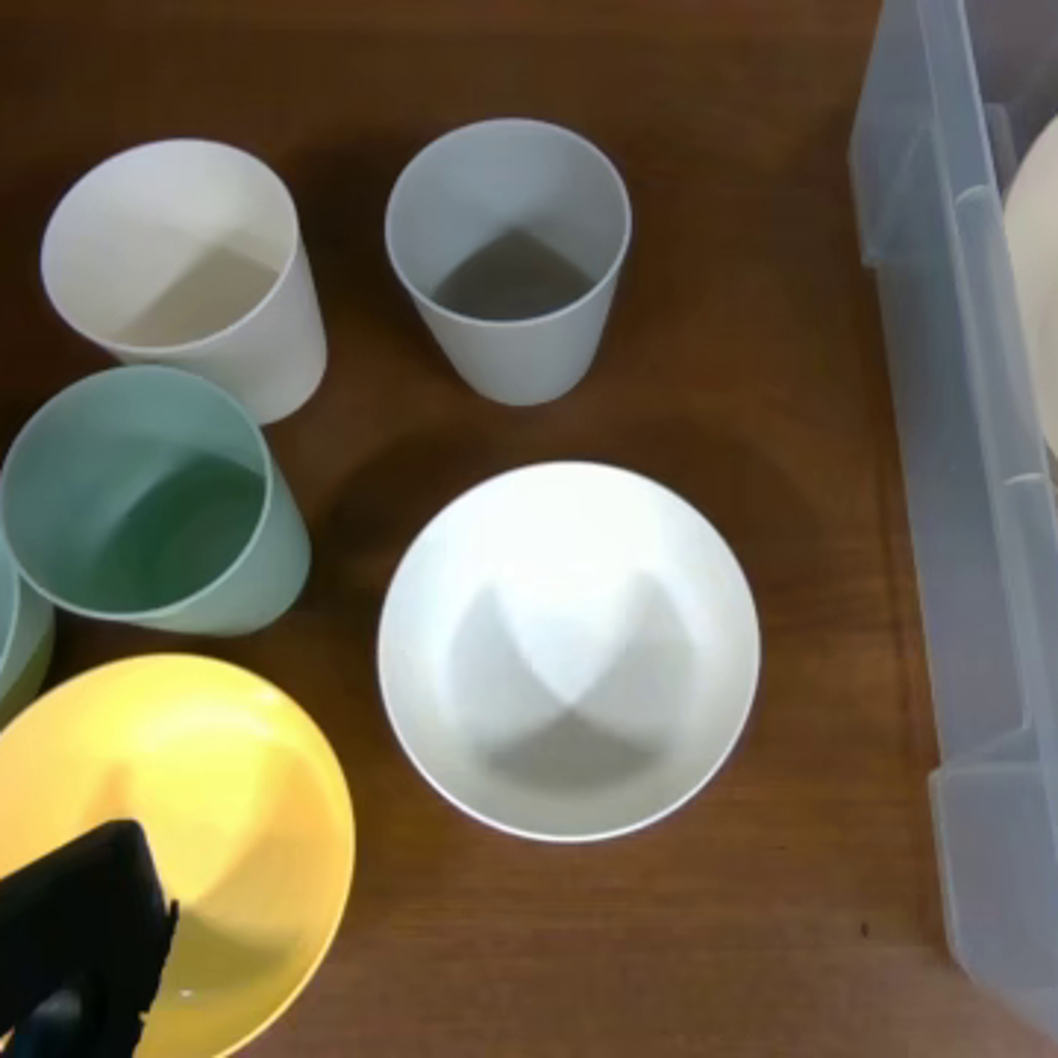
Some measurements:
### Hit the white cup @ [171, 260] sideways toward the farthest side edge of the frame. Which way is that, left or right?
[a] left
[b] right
[b]

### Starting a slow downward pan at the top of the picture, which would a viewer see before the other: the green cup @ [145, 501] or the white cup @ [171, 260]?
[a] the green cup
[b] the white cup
[b]

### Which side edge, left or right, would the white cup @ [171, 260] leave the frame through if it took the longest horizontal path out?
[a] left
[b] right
[b]

